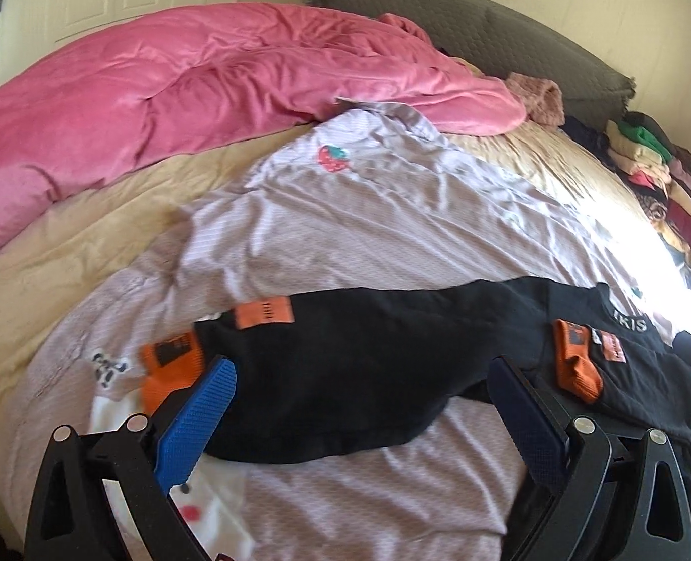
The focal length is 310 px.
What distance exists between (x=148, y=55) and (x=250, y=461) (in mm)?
618

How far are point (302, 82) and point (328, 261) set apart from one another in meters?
0.428

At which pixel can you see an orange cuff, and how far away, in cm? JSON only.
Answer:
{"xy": [169, 371], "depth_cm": 18.6}

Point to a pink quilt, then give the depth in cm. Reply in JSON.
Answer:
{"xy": [158, 90], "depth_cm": 39.0}

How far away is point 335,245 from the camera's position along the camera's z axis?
0.989 ft

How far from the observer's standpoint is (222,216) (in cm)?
29.1

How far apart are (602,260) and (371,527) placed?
1.688 ft

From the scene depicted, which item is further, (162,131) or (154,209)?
(162,131)

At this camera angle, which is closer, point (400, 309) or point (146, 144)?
point (400, 309)

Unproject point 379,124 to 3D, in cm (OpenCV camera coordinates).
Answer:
(6.2, -29.8, 53.6)

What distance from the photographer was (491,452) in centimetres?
18.4

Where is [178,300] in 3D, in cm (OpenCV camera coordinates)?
(-14.1, 1.8, 23.5)

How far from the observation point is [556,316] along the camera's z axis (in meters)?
0.278

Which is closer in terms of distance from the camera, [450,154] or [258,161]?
[258,161]

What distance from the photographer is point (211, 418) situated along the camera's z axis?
0.087 m

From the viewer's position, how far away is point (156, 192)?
33.0 centimetres

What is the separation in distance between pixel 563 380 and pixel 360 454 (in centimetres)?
20.1

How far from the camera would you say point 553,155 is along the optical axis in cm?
85.8

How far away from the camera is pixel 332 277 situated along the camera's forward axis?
27.0 centimetres
